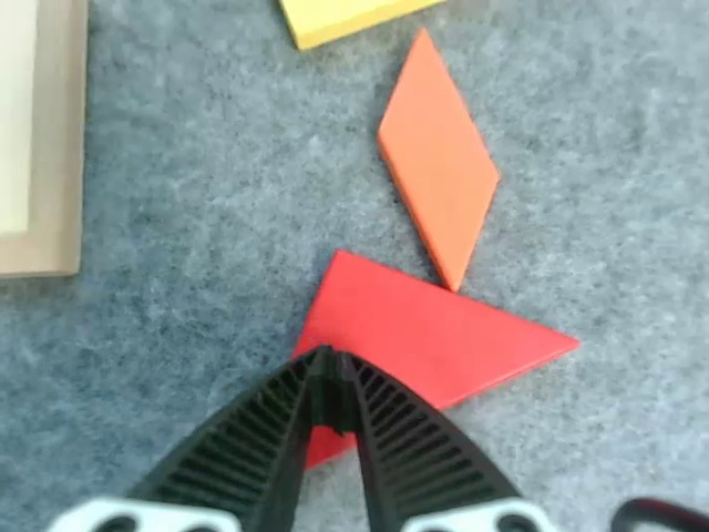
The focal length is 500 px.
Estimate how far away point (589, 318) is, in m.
0.140
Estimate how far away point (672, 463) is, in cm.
13.4
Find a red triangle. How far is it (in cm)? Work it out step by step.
Position in the image: (447, 344)
Opposite edges: (314, 301), (510, 376)
Apparent size = sqrt((510 - 314)^2 + (376 - 301)^2) = 210 px
Real size ≈ 5.4 cm
Distance = focal length * real size / apparent size = 500 * 5.4 / 210 = 12.9 cm
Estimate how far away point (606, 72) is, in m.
0.151
